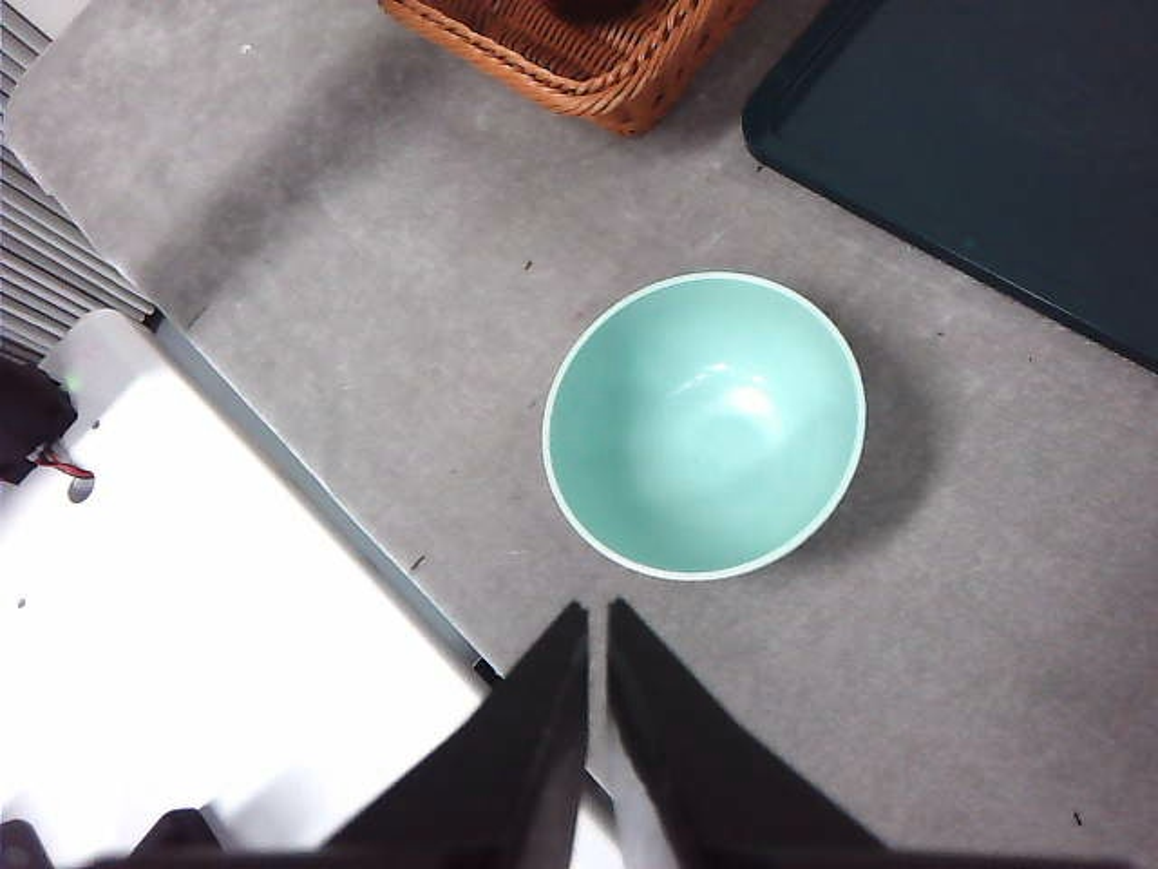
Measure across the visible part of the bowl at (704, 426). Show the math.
Actual span ≈ 11.6 cm
Opposite edges: (543, 425), (863, 425)
Span in pixels = 863 − 543 = 320 px
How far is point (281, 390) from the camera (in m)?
0.44
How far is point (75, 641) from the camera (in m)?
0.43
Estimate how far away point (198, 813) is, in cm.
37.2
